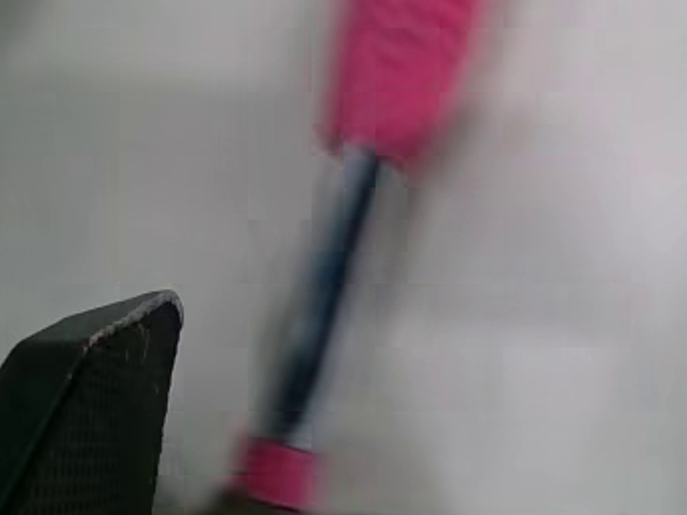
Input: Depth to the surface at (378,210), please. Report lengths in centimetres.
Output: It's roughly 12.4 centimetres from the lens.
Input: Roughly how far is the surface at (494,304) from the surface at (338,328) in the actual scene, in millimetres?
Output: Around 25 millimetres.
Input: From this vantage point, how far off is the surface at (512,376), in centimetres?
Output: Estimated at 12.0 centimetres.
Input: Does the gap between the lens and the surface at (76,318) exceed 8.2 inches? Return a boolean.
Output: false
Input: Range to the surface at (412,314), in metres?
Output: 0.122 metres.
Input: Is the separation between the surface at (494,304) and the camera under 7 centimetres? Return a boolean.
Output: false
